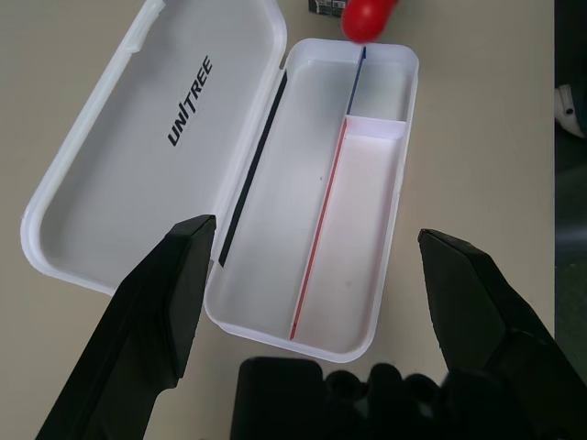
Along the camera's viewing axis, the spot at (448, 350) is 10 cm out.
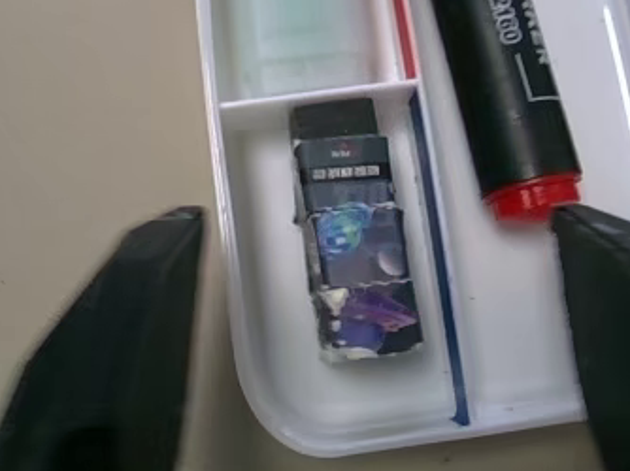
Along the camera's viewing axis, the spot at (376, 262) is 13 cm out.
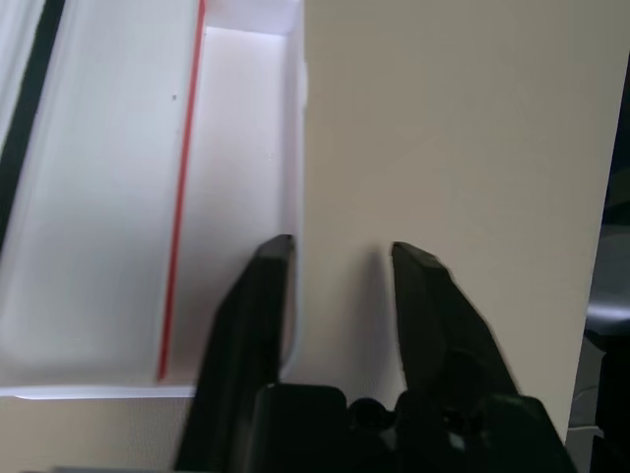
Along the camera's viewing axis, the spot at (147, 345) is 11 cm out.
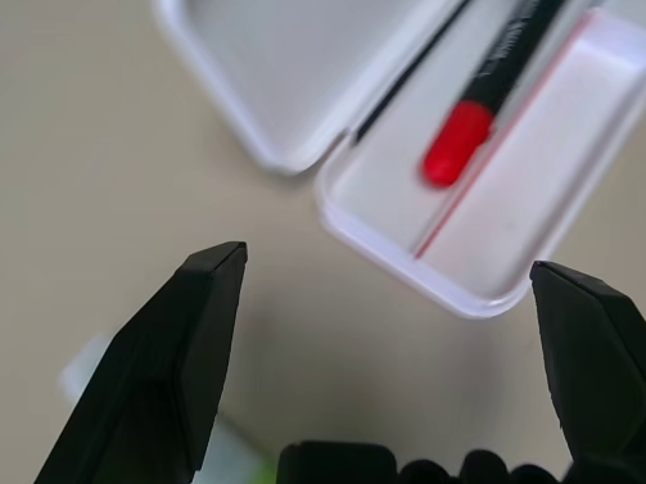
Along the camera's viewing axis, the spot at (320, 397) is 17 cm out.
